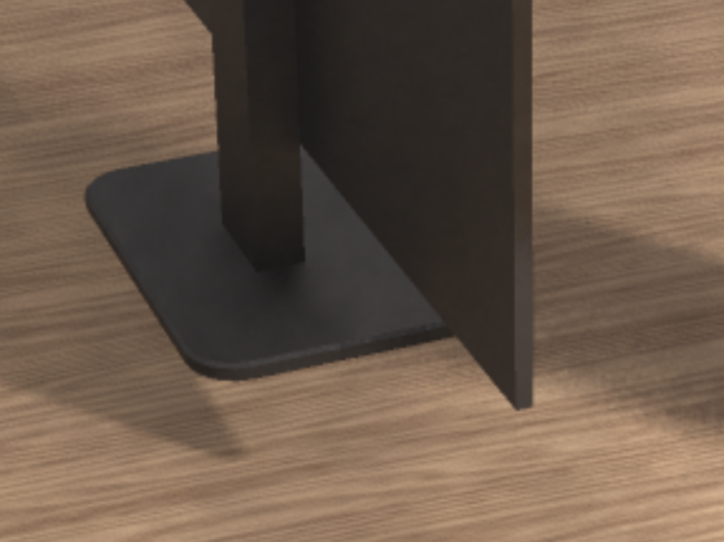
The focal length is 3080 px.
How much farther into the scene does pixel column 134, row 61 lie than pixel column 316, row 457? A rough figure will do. approximately 0.4 metres
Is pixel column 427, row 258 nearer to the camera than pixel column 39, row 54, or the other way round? pixel column 427, row 258
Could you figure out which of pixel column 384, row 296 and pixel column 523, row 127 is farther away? pixel column 384, row 296
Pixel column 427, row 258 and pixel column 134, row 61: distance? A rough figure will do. approximately 0.5 metres
